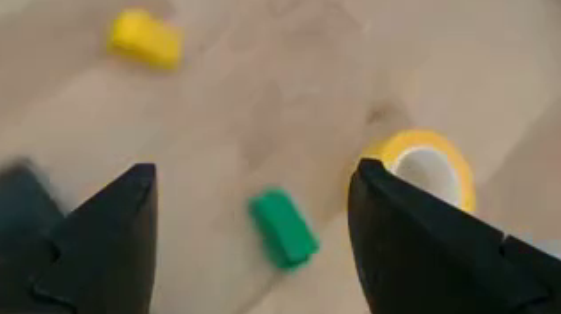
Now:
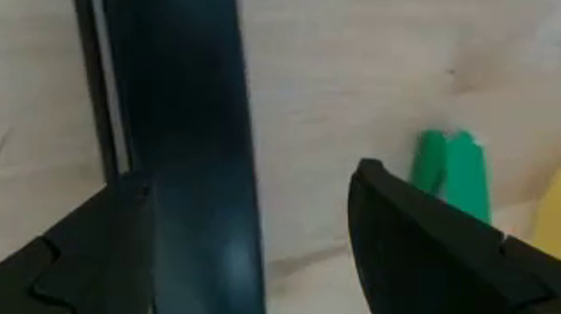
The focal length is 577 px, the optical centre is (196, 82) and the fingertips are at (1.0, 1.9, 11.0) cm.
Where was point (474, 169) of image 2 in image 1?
[289, 211]
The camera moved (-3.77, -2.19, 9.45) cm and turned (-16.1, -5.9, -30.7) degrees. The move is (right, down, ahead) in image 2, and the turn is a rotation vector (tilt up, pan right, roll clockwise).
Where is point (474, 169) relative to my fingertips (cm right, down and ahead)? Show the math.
Same point in image 1: (289, 211)
Lens distortion: small
Without the rotation = (289, 211) rotated by (16.1, 5.9, 30.7) degrees = (308, 99)
Shift in x = 308 - 474 = -166 px
Pixels from centre = 308 - 196 = 112 px
Depth = (focal length * move right - pixels from centre * move ahead) / shift = (577 * (-3.77) - 112 * 9.45) / (-166) = (-2175.29 - 1058.4) / (-166) = -3233.69 / (-166) = 19.5 cm
Right of the camera = (x - centre x) * depth / focal length = (474 - 196) * 19.5 / 577 = 9.4 cm
Down from the camera = (y - centre y) * depth / focal length = (169 - 82) * 19.5 / 577 = 2.9 cm
Offset = (right, down, depth) - fingertips = (9.4, 2.9, 19.5) - (1.0, 1.9, 11.0) = (8.4, 1.0, 8.5) cm
Would closing now pinch that exact spot? no
